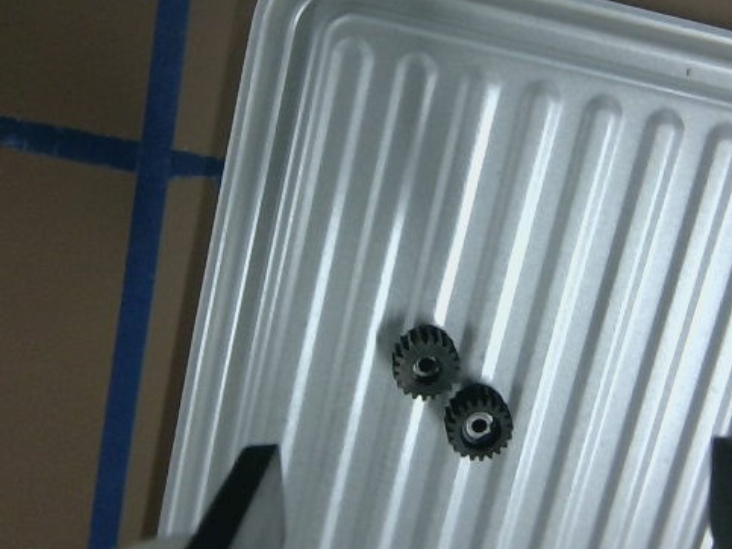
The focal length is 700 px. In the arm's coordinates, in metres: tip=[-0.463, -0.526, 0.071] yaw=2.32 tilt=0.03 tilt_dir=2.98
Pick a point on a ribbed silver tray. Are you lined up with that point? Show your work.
Ribbed silver tray: at (332, 143)
Spot straight below the gripper: (471, 355)
Gap right in the image ≈ -0.043 m
Gap up in the image ≈ 0.071 m
Image right, in the arm's axes = (cos(yaw), sin(yaw)) = (cos(2.32), sin(2.32)) = (-0.681, 0.732)
Image up, in the arm's axes = (-sin(yaw), cos(yaw)) = (-0.732, -0.681)
Move = gap right × image right + gap up × image up = -0.043 × (-0.681, 0.732) + 0.071 × (-0.732, -0.681) = (-0.023, -0.080) m
Target = tip + move = (-0.463, -0.526) + (-0.023, -0.080) = (-0.486, -0.606) m
Length of the move = √((-0.023)² + (-0.080)²) = 0.083 m
Lined up (within 0.02 m)? 0.083 ≥ 0.02, so no
